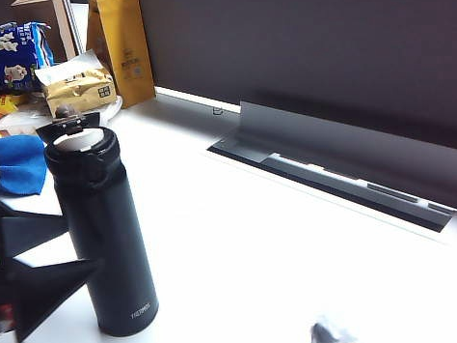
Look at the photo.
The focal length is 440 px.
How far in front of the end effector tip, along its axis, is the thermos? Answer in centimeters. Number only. 22.3
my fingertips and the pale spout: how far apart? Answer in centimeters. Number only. 27.6
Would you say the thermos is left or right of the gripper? left
